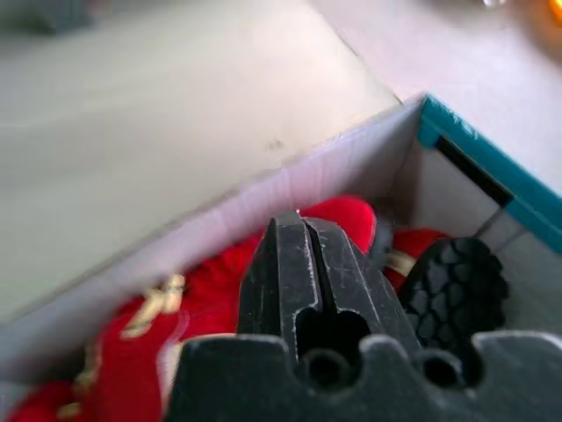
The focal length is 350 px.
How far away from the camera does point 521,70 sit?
0.893 ft

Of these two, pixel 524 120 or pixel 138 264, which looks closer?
pixel 138 264

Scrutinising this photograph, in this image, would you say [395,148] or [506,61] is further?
[506,61]

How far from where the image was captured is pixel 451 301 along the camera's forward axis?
0.506 feet

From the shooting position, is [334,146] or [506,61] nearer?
[334,146]

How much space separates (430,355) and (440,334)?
10.6 centimetres

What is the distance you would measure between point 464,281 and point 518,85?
194mm

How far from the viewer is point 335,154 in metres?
0.152

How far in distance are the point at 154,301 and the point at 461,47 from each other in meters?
0.308

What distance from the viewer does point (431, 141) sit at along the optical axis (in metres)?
0.171

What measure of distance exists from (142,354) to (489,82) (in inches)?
11.79

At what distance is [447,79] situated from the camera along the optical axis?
269 millimetres

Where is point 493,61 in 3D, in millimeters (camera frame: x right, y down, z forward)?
(178, -122, 279)

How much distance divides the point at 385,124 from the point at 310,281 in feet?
0.373

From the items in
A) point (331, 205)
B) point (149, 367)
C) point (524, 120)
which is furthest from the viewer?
point (524, 120)

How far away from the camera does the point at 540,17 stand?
305mm

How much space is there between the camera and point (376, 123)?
15.1 cm

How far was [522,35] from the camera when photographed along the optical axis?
0.966ft

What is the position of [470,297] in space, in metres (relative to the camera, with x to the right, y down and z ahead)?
(0.089, 0.040, 0.158)

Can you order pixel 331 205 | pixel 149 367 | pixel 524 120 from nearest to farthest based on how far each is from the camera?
1. pixel 149 367
2. pixel 331 205
3. pixel 524 120

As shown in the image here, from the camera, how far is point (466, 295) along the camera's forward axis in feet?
0.517

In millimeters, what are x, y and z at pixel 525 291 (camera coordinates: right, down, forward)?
(121, 39, 166)

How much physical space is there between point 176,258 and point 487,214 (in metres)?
0.147
